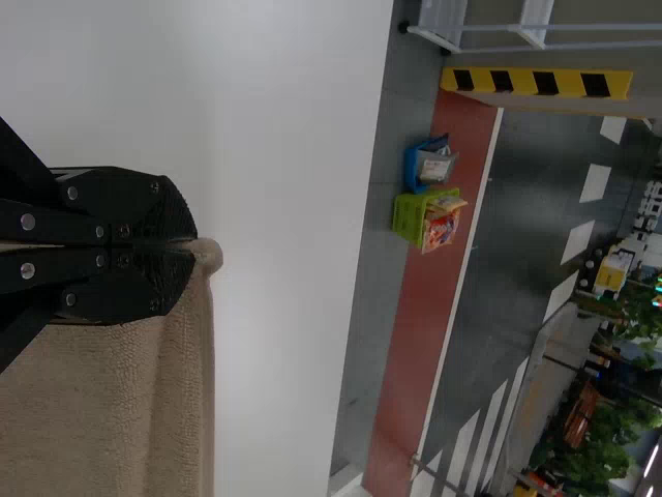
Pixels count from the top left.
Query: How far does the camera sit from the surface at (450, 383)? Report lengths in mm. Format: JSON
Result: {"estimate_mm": 3561}
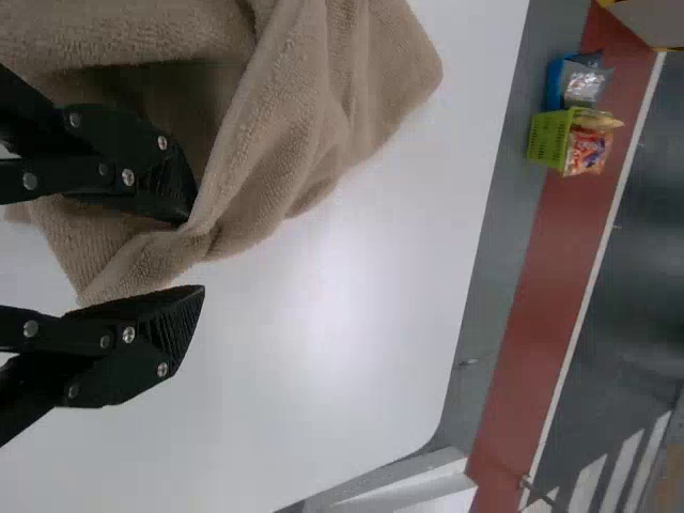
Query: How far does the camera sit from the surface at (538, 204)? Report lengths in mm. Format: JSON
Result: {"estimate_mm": 2031}
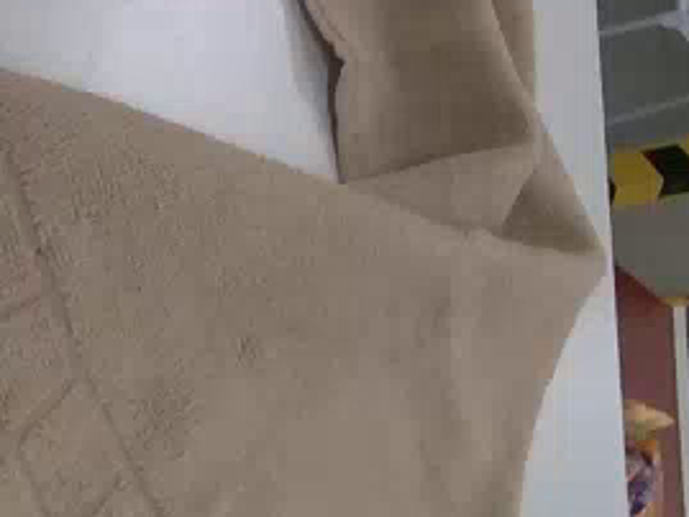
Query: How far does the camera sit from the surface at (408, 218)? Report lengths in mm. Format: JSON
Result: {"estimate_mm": 374}
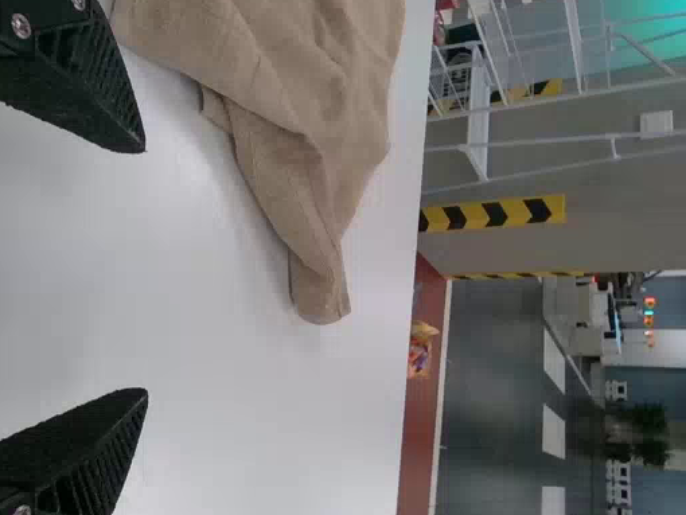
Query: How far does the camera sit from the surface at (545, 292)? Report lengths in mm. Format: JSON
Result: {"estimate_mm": 6562}
